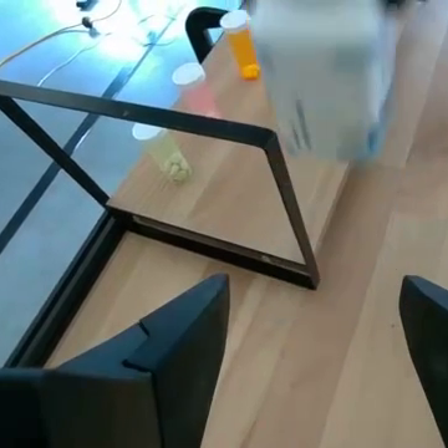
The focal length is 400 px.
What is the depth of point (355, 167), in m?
0.394
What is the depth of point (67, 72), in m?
2.059
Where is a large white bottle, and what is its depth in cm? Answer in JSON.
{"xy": [324, 39], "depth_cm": 10.7}
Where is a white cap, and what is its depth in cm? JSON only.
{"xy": [189, 74], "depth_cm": 33.8}
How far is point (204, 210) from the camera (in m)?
0.342
